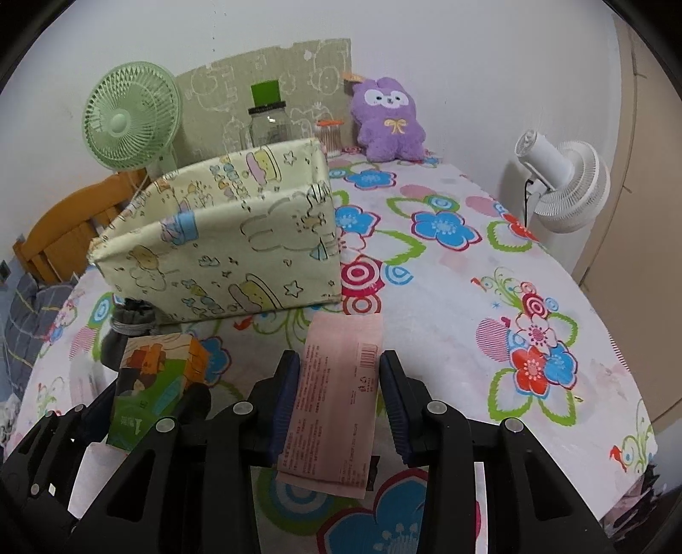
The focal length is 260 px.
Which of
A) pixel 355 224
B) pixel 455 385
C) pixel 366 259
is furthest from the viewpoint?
pixel 355 224

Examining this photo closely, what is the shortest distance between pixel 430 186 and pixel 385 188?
0.232 feet

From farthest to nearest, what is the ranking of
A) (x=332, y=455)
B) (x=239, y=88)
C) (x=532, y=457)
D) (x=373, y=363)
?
1. (x=239, y=88)
2. (x=373, y=363)
3. (x=332, y=455)
4. (x=532, y=457)

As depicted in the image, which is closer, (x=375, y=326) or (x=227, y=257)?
(x=375, y=326)

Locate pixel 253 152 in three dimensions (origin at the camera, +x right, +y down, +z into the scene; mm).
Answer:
(-91, -149, 242)

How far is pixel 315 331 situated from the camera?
0.436ft

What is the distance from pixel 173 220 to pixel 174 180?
166mm

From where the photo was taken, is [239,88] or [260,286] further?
[239,88]

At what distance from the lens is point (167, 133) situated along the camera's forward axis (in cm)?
32.0

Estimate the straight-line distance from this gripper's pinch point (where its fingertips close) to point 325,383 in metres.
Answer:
0.018

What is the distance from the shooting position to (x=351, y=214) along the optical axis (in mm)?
307

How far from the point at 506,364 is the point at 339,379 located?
4.84 inches

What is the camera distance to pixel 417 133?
430 mm

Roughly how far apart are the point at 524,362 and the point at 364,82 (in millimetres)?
576

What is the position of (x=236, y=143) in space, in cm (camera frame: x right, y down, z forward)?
(-24.6, -35.7, 52.2)

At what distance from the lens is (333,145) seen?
0.487m

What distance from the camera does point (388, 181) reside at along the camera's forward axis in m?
0.379

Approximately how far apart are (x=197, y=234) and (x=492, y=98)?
0.758 m

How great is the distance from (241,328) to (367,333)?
114 millimetres

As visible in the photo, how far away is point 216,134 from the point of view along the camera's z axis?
0.496 metres

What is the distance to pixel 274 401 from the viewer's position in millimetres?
81

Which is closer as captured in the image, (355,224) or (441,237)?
(441,237)

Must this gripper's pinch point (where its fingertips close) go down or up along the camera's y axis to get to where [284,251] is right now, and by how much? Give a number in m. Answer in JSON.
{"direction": "up", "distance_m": 0.062}

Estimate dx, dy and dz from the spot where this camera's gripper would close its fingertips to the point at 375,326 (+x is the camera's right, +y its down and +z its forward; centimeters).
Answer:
(1.8, -1.9, 0.3)

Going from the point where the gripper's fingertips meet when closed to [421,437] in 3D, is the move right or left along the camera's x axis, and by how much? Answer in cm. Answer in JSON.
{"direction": "right", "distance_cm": 2.4}

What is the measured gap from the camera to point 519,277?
20.8 centimetres

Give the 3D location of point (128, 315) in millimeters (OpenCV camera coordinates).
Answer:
(-153, 17, 145)
